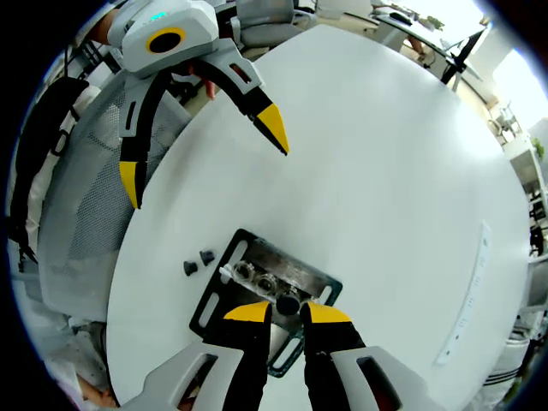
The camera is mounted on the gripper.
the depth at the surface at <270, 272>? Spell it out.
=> sixteen centimetres
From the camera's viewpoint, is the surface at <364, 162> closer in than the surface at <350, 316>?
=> no
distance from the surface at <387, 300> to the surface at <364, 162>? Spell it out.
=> nineteen centimetres
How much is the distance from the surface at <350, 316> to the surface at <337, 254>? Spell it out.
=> eight centimetres
